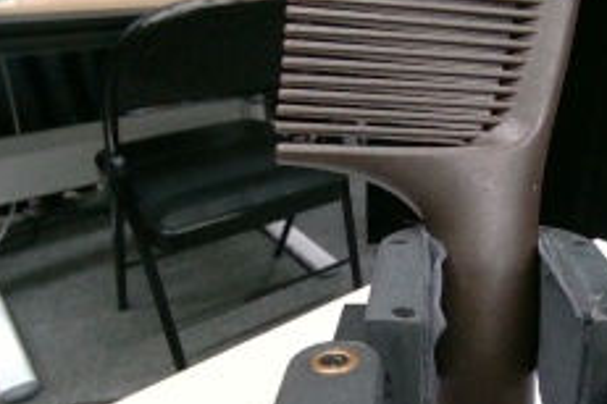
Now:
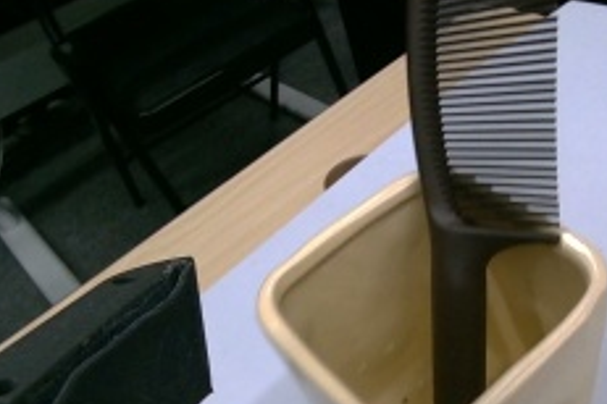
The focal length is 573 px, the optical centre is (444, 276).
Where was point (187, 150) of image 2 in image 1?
[186, 266]
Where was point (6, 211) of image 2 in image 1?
out of view
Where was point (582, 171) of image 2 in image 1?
hidden
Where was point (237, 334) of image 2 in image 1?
out of view
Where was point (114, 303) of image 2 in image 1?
on the gripper
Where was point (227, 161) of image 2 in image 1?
[221, 285]
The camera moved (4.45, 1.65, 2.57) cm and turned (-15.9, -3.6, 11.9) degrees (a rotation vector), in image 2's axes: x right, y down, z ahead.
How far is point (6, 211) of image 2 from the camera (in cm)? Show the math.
Match in image 1: out of view, so can't triangulate
Depth ≈ 136.1 cm
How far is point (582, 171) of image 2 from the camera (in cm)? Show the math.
Match in image 1: hidden, so can't triangulate
Depth ≈ 34.3 cm
